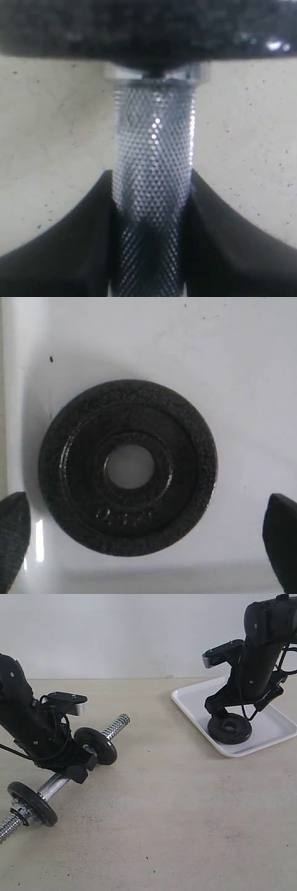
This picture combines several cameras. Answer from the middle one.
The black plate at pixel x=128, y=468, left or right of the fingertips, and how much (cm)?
left 1.2 cm
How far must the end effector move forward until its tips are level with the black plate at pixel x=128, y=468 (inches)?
1.8 in
